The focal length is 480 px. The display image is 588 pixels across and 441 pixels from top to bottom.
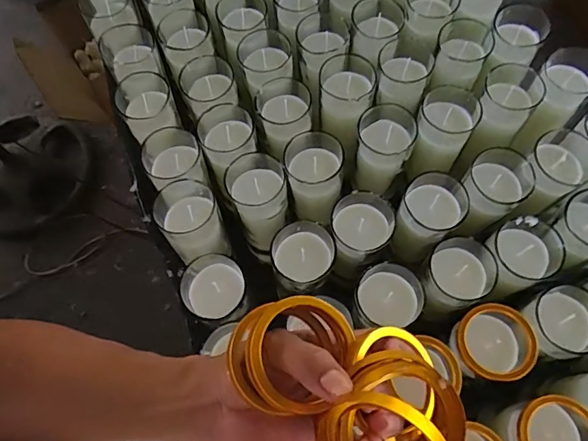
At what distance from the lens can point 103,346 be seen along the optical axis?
0.377 metres

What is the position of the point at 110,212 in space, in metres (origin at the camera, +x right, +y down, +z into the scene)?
(-0.637, -0.027, 1.652)

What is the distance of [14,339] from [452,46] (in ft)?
1.957

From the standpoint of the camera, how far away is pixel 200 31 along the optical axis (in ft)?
2.195

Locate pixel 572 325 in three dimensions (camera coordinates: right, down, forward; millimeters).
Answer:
(287, 108, 491)

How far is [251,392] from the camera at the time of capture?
0.305m

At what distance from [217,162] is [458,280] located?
1.052 ft

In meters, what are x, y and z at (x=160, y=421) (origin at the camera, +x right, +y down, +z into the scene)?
(-0.094, 0.142, 0.336)

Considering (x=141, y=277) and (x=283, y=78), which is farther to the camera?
(x=141, y=277)

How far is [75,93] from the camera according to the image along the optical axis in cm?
130.2

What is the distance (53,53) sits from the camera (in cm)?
135.5

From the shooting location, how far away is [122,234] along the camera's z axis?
163.8 cm

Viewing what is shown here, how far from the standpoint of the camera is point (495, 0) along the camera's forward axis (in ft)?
2.096

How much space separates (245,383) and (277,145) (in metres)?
0.356

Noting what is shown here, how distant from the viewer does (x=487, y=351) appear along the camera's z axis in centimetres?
48.5

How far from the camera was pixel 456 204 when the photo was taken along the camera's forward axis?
54.4cm

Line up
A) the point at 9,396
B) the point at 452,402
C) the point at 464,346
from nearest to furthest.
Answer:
the point at 452,402, the point at 9,396, the point at 464,346

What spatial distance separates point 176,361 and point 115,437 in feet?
0.242

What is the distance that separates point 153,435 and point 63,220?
1513 mm

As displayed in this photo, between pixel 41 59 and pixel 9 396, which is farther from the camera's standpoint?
pixel 41 59

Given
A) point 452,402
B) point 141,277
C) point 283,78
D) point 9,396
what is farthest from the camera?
point 141,277

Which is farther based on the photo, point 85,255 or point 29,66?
point 85,255

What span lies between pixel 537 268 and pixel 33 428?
499 millimetres
